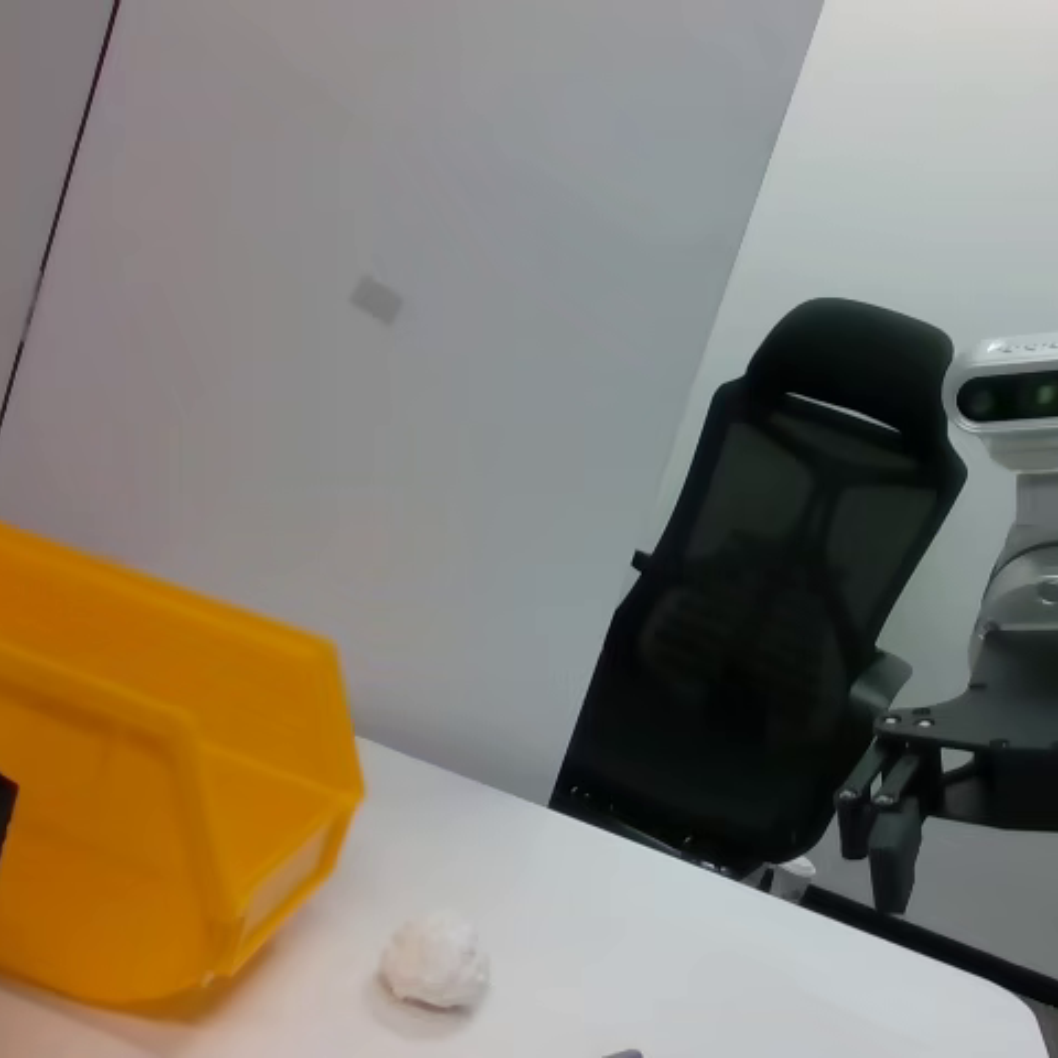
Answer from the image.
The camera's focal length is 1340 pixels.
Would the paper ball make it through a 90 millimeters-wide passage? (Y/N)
Y
